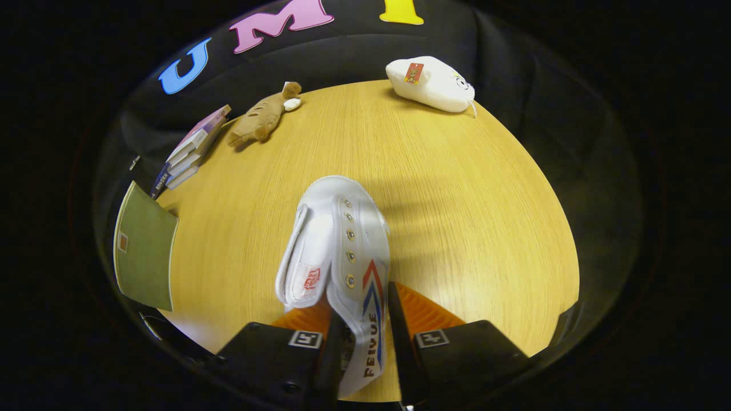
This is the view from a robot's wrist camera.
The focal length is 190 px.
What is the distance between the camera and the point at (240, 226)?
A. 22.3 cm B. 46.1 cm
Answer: A
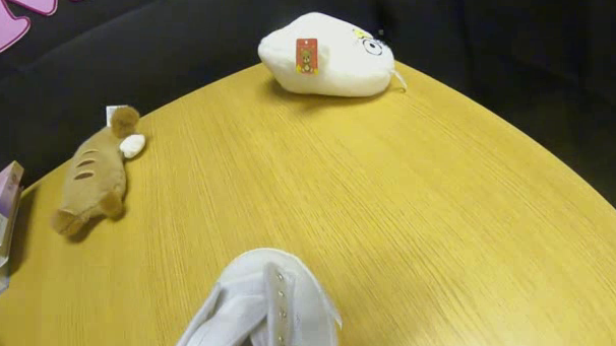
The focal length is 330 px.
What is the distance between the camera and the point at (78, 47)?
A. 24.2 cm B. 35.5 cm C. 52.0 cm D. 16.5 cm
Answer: C
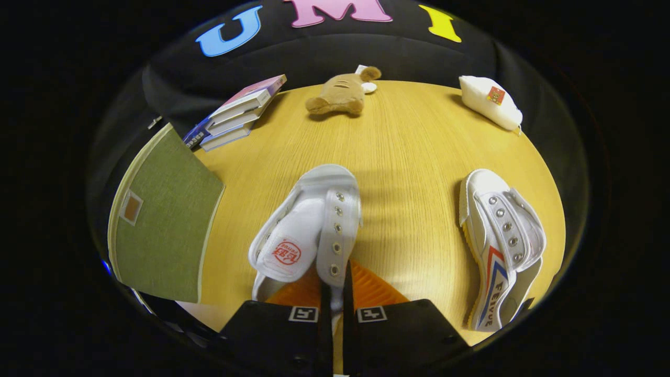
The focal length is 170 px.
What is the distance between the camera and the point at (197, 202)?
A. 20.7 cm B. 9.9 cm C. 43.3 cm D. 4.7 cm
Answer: A
